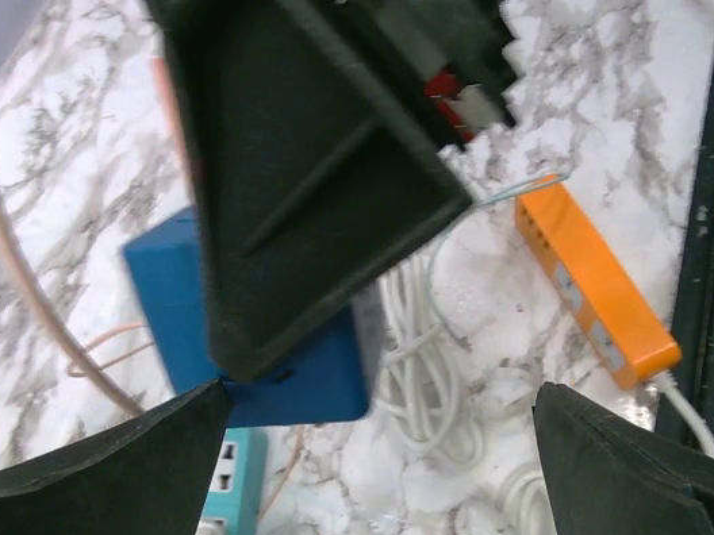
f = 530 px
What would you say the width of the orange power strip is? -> about 4.9 cm
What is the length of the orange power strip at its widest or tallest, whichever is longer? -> about 15.0 cm
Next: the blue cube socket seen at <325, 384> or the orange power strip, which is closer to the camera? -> the blue cube socket
